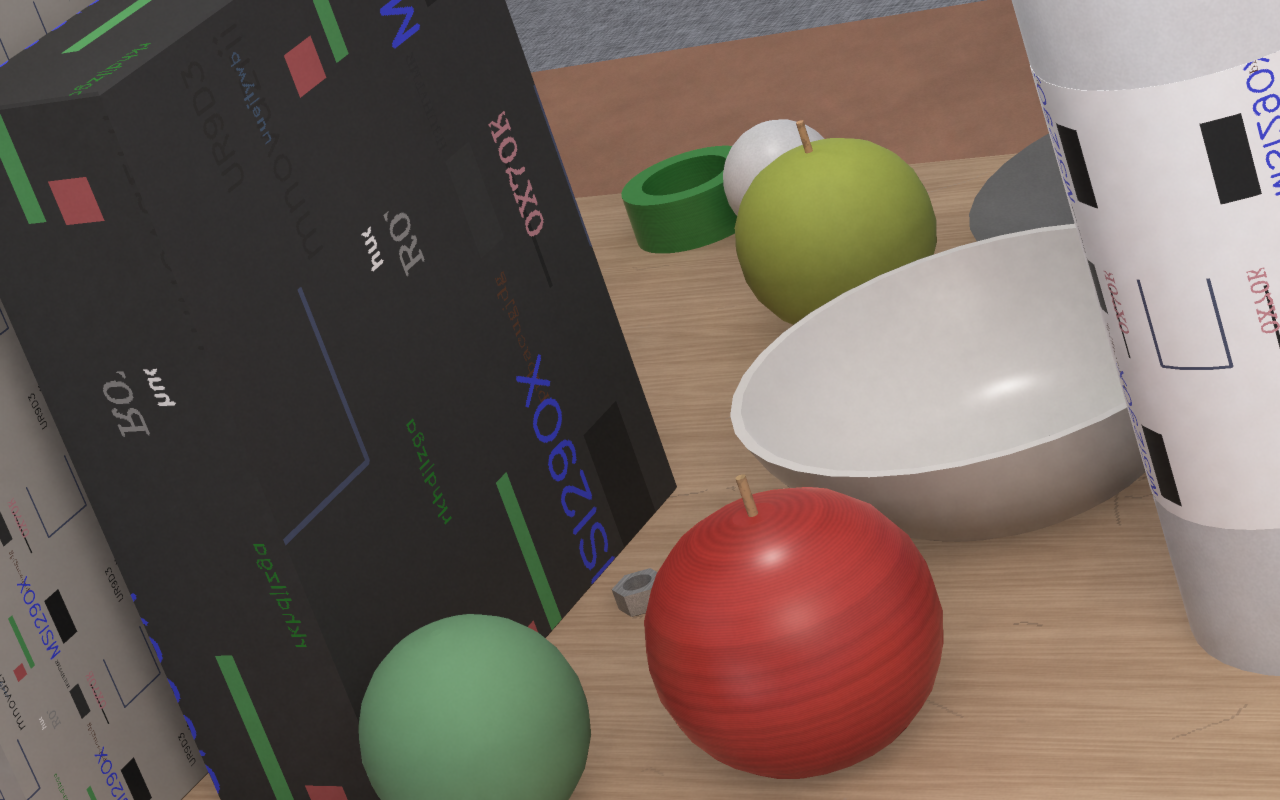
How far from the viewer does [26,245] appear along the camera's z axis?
0.757 meters

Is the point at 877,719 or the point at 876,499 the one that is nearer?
the point at 877,719

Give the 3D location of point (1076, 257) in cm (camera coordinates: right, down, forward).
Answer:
(12.4, -4.1, 88.9)

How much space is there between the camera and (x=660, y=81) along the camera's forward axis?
127.3 cm

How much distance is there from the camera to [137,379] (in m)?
0.762

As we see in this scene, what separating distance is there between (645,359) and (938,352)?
0.473ft

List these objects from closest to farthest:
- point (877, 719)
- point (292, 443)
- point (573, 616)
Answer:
point (877, 719), point (292, 443), point (573, 616)

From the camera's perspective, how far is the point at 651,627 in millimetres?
737

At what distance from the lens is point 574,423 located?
875mm

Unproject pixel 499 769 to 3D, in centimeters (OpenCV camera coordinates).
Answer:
(-3.3, 8.7, 73.7)

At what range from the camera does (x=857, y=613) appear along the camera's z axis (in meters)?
0.715

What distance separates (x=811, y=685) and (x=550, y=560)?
0.537ft

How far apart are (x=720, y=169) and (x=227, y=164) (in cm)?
38.0

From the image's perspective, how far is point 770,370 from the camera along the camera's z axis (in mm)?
874

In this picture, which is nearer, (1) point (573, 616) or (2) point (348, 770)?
(2) point (348, 770)

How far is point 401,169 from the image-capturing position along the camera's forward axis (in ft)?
2.672

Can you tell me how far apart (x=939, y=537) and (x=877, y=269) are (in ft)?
0.518
